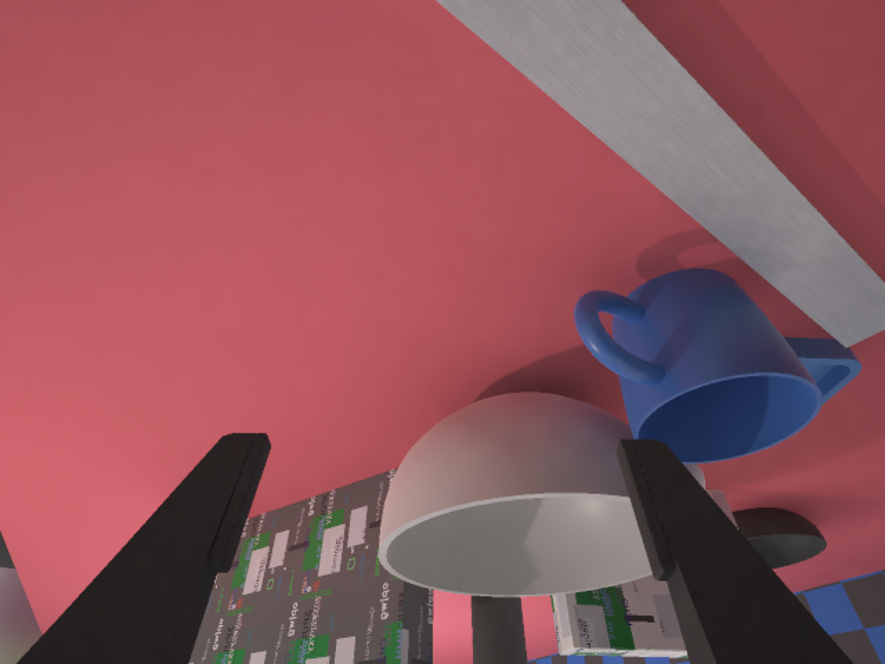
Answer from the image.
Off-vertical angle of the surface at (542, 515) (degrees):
32°
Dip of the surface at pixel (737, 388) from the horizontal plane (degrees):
85°
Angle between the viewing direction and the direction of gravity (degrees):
49°
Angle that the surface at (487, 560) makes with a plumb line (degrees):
7°
